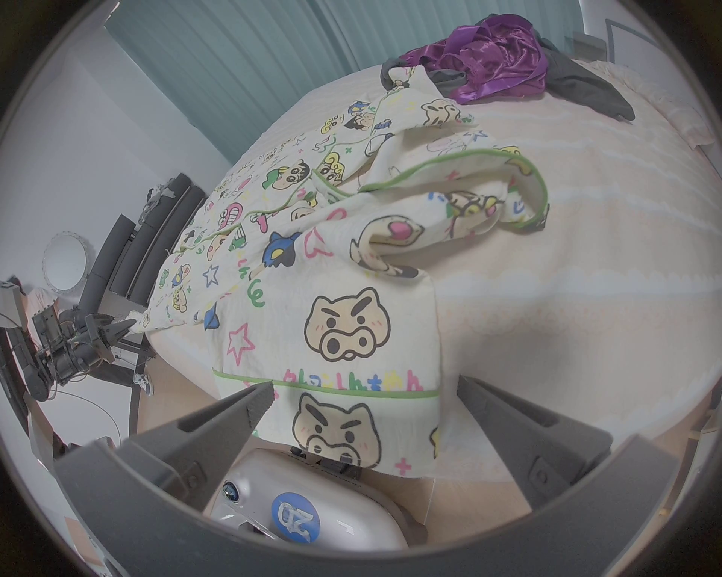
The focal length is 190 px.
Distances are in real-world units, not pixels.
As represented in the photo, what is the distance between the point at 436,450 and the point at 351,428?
0.140ft

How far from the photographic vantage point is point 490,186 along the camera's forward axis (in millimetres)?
80

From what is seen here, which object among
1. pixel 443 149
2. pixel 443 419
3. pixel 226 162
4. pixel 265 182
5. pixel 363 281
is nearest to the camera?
pixel 443 419

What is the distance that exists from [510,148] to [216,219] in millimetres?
423

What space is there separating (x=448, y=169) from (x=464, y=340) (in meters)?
0.082

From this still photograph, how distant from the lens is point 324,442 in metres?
0.087

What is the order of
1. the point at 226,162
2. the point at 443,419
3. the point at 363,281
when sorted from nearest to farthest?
the point at 443,419 < the point at 363,281 < the point at 226,162

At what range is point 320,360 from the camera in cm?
10.0

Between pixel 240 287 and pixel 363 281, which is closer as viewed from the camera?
pixel 363 281

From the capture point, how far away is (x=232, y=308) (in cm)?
14.3

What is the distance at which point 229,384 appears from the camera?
11.8 cm

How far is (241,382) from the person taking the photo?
11.5 centimetres

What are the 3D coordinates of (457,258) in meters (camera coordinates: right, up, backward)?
(0.053, 0.017, -0.101)

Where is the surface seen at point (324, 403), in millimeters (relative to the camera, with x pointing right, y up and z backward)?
(-19, -59, -91)

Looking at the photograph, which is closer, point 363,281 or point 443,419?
point 443,419

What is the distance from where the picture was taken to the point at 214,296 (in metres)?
0.175

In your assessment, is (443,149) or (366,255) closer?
(366,255)

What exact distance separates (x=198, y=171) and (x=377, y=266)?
2.337 m

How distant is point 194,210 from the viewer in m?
1.414

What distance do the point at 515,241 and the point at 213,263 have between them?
304 mm

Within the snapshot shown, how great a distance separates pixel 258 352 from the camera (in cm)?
11.9

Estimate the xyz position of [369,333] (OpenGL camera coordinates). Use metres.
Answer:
(0.004, -0.022, -0.096)

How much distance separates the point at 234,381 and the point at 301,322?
73 mm
